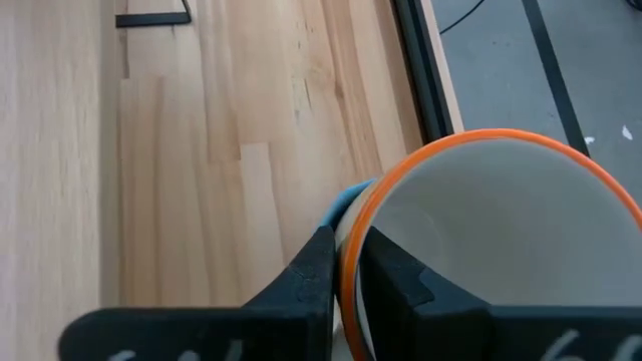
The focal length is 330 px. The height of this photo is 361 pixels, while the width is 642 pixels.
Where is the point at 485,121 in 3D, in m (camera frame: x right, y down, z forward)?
(0.650, -0.231, 1.280)

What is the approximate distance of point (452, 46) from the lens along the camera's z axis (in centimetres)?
134.0

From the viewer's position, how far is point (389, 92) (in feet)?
0.97

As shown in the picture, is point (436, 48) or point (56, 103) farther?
point (436, 48)

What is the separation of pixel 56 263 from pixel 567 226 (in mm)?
162

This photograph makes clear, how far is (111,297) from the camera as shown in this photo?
111mm

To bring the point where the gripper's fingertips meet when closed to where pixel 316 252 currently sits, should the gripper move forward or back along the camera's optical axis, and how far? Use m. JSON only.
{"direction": "back", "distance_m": 0.025}

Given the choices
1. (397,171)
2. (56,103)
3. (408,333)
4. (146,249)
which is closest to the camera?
(408,333)

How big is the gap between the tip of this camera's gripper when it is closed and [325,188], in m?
0.16

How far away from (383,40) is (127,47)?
22.7 centimetres

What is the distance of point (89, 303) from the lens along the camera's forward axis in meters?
0.10

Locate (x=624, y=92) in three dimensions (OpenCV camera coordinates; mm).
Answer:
(1318, -380, 1401)

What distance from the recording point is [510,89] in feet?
4.36

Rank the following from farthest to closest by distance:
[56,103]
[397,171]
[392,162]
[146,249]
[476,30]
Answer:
[476,30], [392,162], [146,249], [56,103], [397,171]

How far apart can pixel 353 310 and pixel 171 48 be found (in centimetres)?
28.4

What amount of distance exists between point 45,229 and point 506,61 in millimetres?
1611

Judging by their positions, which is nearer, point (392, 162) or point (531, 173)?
point (531, 173)

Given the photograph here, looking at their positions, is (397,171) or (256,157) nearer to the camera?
(397,171)

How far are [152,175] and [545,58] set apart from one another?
166.0 centimetres

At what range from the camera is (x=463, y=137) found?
0.09m

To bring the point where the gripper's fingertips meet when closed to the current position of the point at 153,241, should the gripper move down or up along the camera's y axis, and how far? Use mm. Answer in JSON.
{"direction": "down", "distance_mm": 27}

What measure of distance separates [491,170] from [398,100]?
0.20m

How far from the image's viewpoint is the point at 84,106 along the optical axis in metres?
0.11

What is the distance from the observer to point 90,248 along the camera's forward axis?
10.4cm

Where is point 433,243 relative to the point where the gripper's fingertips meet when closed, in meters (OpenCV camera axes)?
(0.037, 0.007, 0.026)

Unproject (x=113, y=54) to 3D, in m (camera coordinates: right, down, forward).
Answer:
(-0.083, -0.051, 0.131)

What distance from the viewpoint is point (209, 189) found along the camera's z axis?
0.849ft
